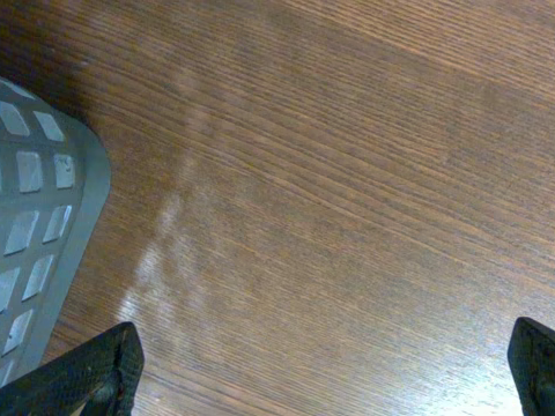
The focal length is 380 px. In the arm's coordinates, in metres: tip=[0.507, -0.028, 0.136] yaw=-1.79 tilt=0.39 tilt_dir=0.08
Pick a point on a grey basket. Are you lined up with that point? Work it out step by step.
Grey basket: at (32, 162)
Going straight down, the gripper lands at: (353, 245)
Offset right in the picture ≈ -0.150 m
Offset up in the picture ≈ 0.048 m
Picture right, in the arm's axes = (cos(yaw), sin(yaw)) = (cos(-1.79), sin(-1.79)) = (-0.217, -0.976)
Picture up, in the arm's axes = (-sin(yaw), cos(yaw)) = (0.976, -0.217)
Move = offset right × picture right + offset up × picture up = -0.150 × (-0.217, -0.976) + 0.048 × (0.976, -0.217) = (0.079, 0.136) m
Target = tip + move = (0.507, -0.028) + (0.079, 0.136) = (0.586, 0.108) m
Distance to move = √(0.079² + 0.136²) = 0.157 m
Lined up (within 0.02 m)? 0.157 ≥ 0.02, so no
